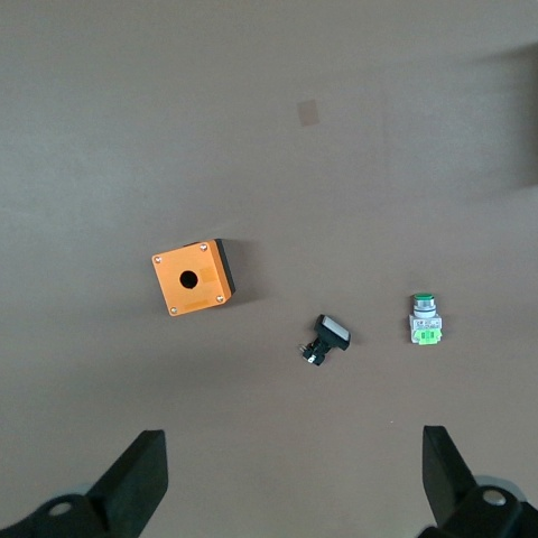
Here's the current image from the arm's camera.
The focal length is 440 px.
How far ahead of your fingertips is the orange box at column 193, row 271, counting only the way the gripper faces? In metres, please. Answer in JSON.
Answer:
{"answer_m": 0.353}
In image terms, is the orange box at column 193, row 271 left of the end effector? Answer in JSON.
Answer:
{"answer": true}
